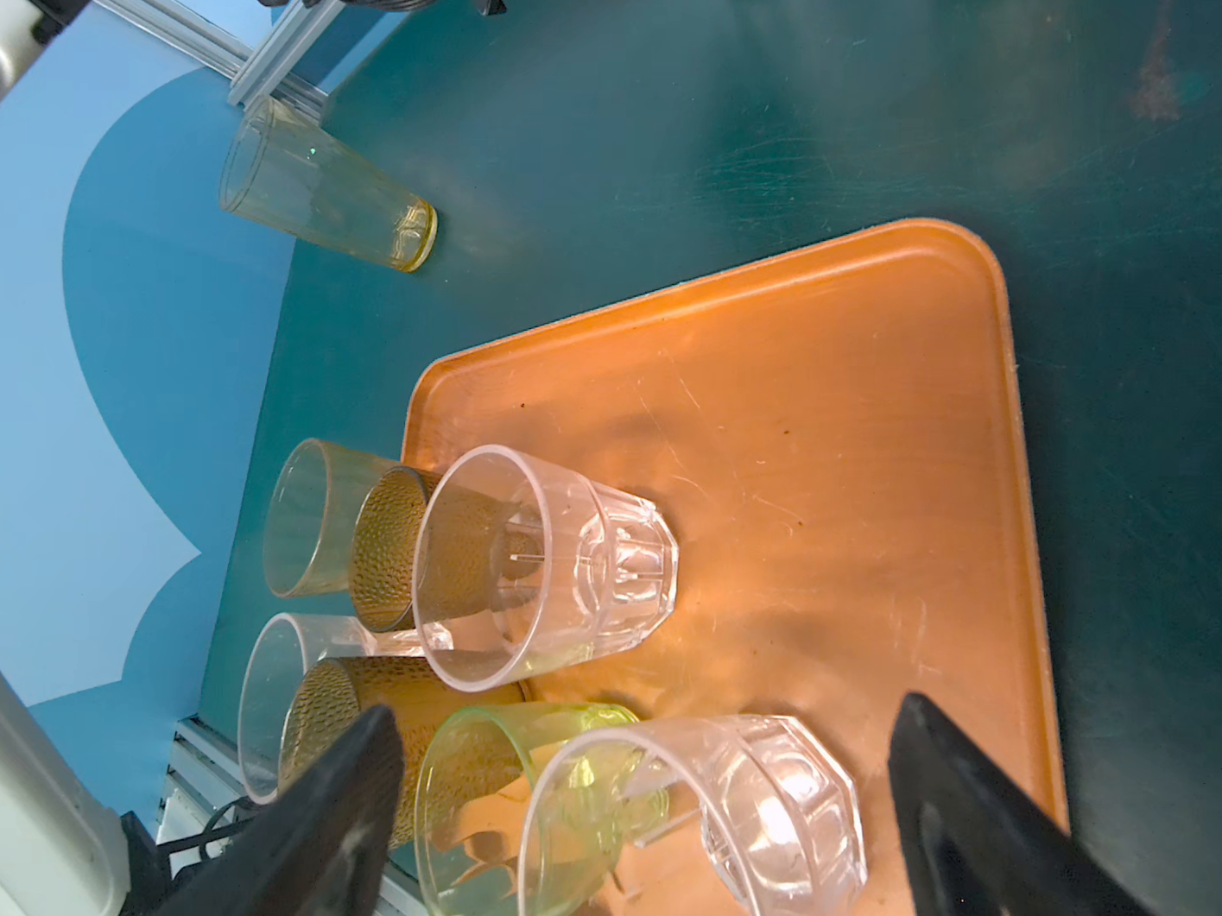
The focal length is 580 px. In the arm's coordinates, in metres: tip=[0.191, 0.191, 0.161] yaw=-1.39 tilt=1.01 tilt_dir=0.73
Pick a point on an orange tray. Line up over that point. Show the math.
Orange tray: pixel (830, 426)
Where the gripper would land: (900, 671)
Offset right in the image ~ -0.014 m
Offset up in the image ~ 0.086 m
Image right, in the arm's axes = (cos(yaw), sin(yaw)) = (cos(-1.39), sin(-1.39)) = (0.180, -0.984)
Image up, in the arm's axes = (-sin(yaw), cos(yaw)) = (0.984, 0.180)
Move = offset right * image right + offset up * image up = -0.014 * (0.180, -0.984) + 0.086 * (0.984, 0.180) = (0.082, 0.029) m
New position = tip + move = (0.191, 0.191) + (0.082, 0.029) = (0.273, 0.220) m
Length of the move = sqrt(0.082**2 + 0.029**2) = 0.087 m
Lined up to begin with (within 0.02 m)? 0.087 >= 0.02, so no
